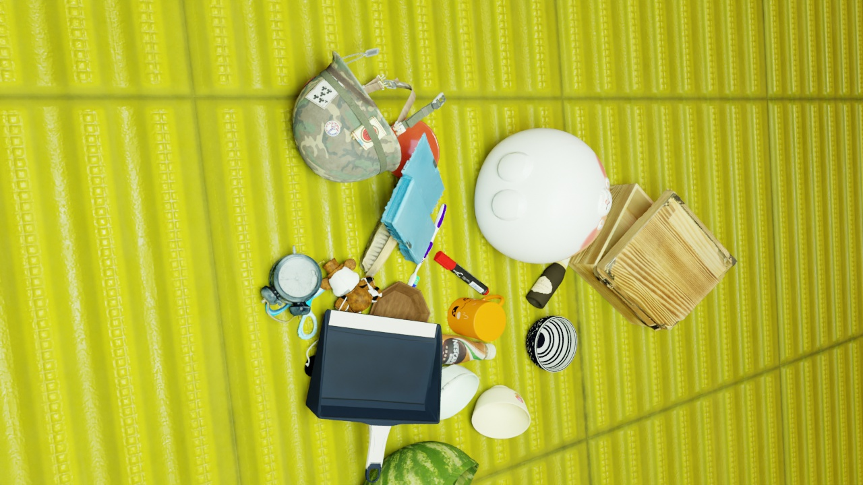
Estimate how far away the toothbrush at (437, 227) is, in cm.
122.3
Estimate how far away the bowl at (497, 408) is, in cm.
127.9
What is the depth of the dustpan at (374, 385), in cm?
108.5
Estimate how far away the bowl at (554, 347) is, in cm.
135.0
